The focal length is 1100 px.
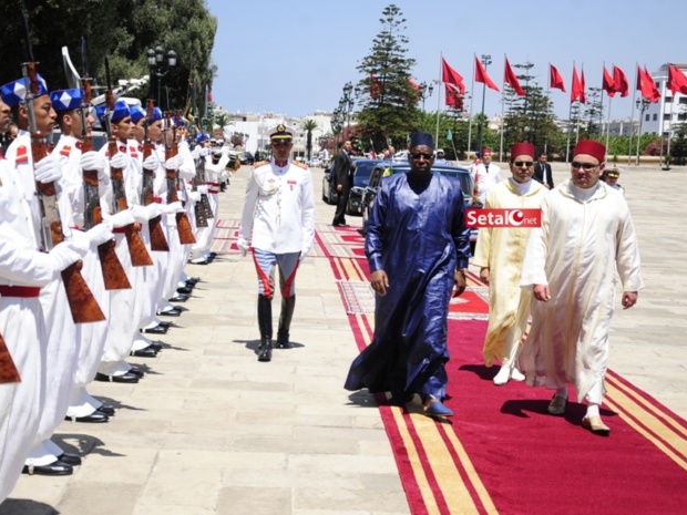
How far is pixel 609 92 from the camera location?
78717 mm

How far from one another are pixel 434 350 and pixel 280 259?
8.94 ft

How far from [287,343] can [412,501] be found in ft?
15.2

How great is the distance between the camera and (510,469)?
21.7 ft

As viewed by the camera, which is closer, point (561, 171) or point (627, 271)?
point (627, 271)

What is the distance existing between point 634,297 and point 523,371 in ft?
3.22

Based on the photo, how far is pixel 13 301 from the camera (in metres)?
4.88

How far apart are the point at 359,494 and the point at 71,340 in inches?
69.0

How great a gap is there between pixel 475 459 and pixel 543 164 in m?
16.8

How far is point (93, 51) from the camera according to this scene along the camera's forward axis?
104 ft

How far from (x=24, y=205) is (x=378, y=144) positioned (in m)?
73.9

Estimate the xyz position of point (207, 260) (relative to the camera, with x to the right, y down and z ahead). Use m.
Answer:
(-2.18, 0.05, 17.59)

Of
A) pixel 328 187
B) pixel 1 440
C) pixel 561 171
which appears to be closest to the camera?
pixel 1 440

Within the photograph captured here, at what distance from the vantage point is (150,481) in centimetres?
599

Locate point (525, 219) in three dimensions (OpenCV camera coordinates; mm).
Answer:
(1327, -274, 7996)

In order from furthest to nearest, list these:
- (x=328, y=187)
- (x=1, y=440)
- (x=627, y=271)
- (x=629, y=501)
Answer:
(x=328, y=187) → (x=627, y=271) → (x=629, y=501) → (x=1, y=440)

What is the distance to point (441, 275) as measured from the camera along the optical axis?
7.92 meters

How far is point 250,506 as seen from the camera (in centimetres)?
564

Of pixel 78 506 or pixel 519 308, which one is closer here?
pixel 78 506

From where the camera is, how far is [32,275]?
4.75 metres

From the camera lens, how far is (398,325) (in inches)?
318

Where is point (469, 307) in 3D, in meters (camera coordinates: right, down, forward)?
(1.55, 0.61, 13.50)

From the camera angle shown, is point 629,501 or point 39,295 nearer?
point 39,295
